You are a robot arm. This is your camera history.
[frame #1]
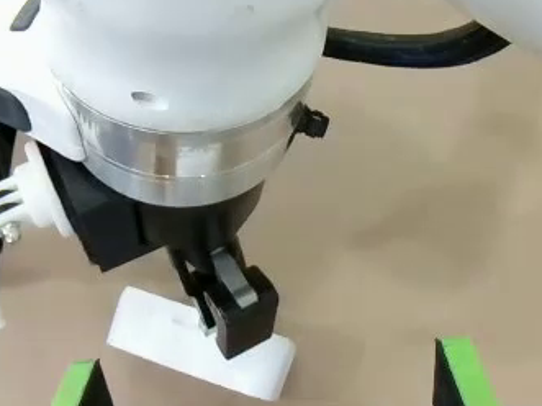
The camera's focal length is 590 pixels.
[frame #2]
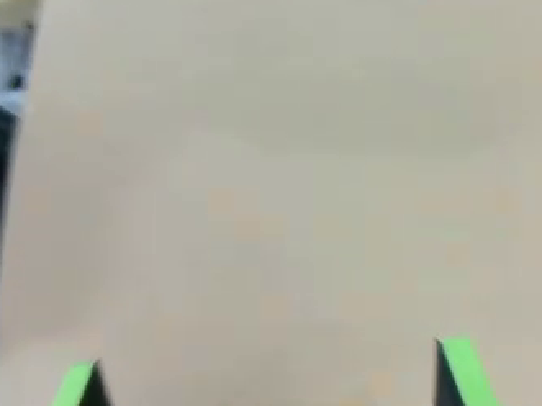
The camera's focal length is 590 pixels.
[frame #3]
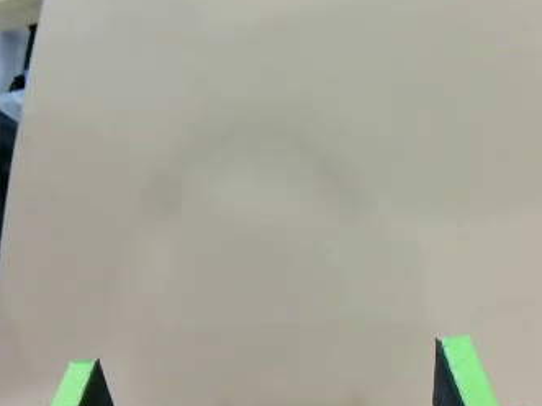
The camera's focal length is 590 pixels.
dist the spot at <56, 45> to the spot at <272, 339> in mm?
402
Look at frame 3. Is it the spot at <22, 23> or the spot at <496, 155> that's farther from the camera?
spot at <22, 23>
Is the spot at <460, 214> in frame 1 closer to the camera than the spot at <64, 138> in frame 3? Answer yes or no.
yes
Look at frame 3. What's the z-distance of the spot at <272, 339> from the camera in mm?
482
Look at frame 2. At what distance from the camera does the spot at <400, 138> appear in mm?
524
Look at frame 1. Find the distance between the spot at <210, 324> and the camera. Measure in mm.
303
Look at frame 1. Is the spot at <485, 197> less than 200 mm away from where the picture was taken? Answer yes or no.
no
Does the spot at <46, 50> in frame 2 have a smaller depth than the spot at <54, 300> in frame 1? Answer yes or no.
no
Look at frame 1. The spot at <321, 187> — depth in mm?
519
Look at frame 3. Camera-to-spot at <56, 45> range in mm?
621
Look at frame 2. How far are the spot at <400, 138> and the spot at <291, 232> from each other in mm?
130
